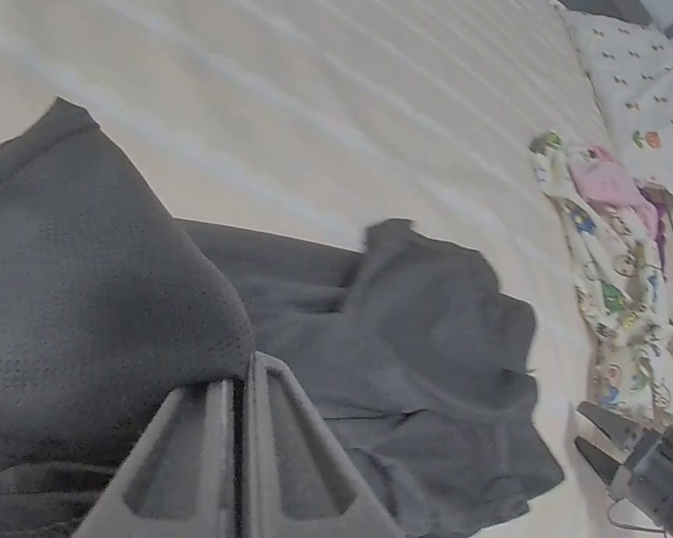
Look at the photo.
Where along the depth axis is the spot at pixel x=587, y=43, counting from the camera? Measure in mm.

About 990 mm from the camera.

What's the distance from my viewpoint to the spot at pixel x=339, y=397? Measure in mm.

232 mm from the camera.

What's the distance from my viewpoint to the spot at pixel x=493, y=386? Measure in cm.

Its depth is about 32.4 cm.

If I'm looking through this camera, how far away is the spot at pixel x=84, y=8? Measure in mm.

Depth: 189 mm.

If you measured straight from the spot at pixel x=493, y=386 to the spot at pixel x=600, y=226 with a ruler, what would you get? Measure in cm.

I get 30.5 cm.

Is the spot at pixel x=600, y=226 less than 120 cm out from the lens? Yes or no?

yes

